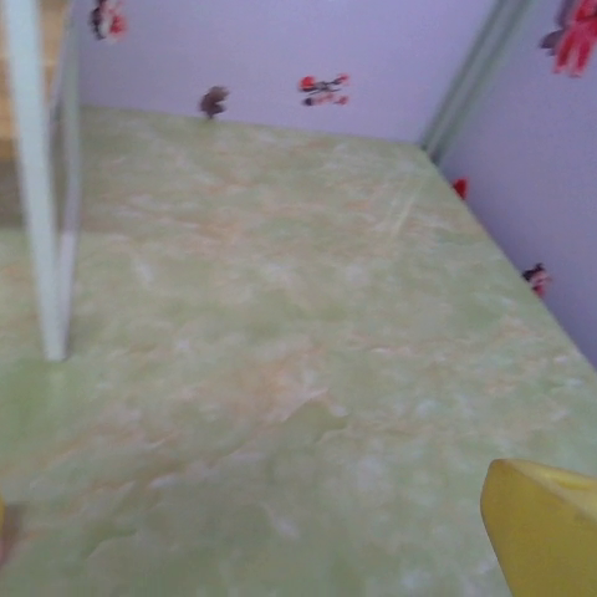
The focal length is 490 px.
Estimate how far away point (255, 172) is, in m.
0.540
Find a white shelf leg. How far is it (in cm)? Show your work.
Pixel: (39, 202)
Opposite edges: (18, 181), (52, 178)
Size in the image = sqrt((52 - 18)**2 + (181 - 178)**2) = 34 px
True size ~ 1.5 cm
Depth = focal length * true size / size in the image = 490 * 1.5 / 34 = 21.6 cm
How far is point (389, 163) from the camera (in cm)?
62.6
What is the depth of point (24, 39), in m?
0.177
